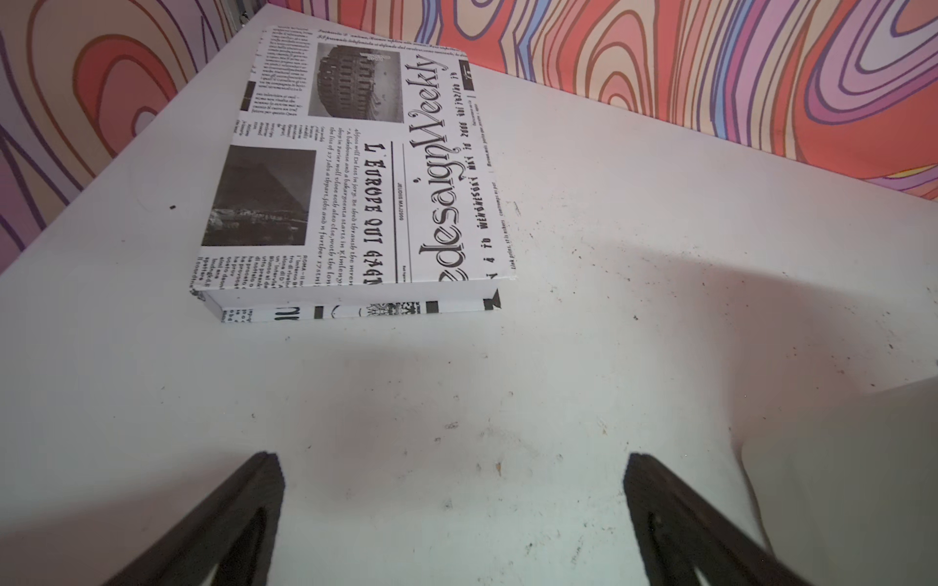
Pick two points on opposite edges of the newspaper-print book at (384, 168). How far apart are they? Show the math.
Actual span ~ 18.1 cm
Opposite edges: (220, 176), (491, 163)
Span in pixels = sqrt((491 - 220)**2 + (176 - 163)**2) = 271 px
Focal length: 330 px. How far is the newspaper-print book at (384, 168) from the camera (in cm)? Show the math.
Depth = focal length * actual span / span in pixels = 330 * 18.1 / 271 = 22.0 cm
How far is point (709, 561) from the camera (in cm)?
6.1
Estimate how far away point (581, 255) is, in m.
0.29
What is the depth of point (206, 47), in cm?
35.3
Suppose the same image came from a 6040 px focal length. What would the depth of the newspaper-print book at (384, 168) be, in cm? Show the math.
Depth = focal length * actual span / span in pixels = 6040 * 18.1 / 271 = 403.4 cm
